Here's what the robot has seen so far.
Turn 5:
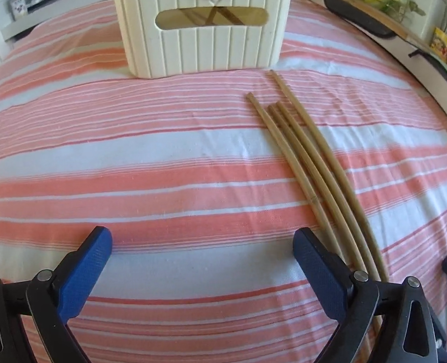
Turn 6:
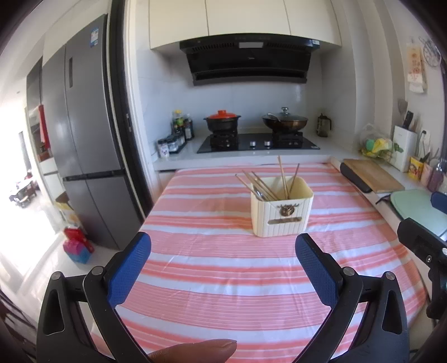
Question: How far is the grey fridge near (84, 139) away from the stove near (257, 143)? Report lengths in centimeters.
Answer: 115.5 cm

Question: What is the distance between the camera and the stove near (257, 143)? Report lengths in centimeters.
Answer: 108.5 cm

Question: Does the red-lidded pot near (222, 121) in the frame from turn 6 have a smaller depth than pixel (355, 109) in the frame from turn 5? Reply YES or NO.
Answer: NO

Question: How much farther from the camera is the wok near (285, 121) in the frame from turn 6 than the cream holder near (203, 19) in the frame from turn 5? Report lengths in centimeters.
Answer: 79.7 cm

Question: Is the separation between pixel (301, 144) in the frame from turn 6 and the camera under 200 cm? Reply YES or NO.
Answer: YES

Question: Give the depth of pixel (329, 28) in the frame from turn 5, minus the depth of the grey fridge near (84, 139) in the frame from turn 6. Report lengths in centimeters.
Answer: -50.9 cm

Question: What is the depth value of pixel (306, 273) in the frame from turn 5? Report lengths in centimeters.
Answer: 9.4 cm

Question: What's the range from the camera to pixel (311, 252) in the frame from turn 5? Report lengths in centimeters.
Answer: 9.2 cm

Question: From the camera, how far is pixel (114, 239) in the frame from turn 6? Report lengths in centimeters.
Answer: 124.7 cm

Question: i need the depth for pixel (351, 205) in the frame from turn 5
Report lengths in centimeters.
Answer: 12.9 cm

